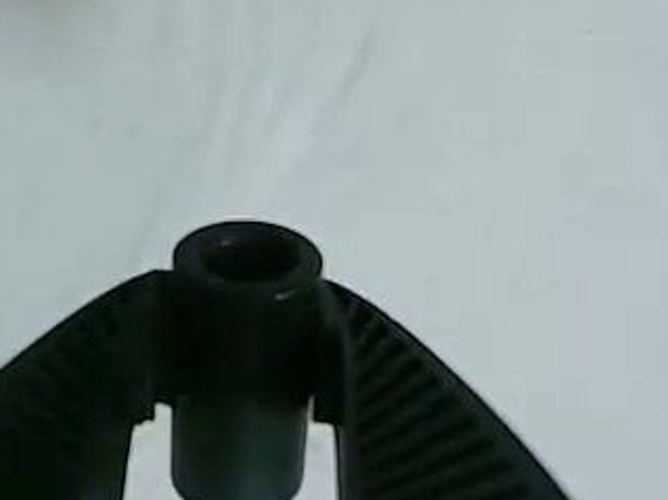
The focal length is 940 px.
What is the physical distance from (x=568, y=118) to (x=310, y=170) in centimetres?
5.9

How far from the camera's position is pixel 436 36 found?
19.8 centimetres

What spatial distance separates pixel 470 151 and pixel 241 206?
5.2 cm

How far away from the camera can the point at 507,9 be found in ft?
0.655

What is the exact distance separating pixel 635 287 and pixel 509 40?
2.69 inches

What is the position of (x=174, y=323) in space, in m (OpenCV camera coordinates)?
(-0.022, 0.010, 0.129)

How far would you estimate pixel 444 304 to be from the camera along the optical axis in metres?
0.218

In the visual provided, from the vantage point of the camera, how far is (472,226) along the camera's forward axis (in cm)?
21.3

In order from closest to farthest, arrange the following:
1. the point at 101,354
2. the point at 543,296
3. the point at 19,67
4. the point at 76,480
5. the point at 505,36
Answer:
the point at 76,480, the point at 101,354, the point at 19,67, the point at 505,36, the point at 543,296

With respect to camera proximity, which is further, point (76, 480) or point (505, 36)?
point (505, 36)

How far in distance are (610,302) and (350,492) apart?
0.149 meters

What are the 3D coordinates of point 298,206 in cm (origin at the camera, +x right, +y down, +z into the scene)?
(-0.8, -0.9, 20.2)

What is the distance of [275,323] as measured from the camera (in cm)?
12.6

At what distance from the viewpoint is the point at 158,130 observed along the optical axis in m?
0.190

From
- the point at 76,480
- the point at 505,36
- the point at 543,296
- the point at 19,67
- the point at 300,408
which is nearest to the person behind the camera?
the point at 76,480

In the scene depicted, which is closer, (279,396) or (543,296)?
(279,396)

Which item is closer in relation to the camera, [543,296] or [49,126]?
[49,126]

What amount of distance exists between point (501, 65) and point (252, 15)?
0.055 metres

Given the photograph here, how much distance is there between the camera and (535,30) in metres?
0.202

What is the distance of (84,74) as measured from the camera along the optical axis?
18.3cm

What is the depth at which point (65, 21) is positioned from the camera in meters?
0.179

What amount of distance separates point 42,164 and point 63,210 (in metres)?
0.011

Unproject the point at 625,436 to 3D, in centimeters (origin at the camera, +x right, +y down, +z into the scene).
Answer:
(7.1, 4.5, 24.1)
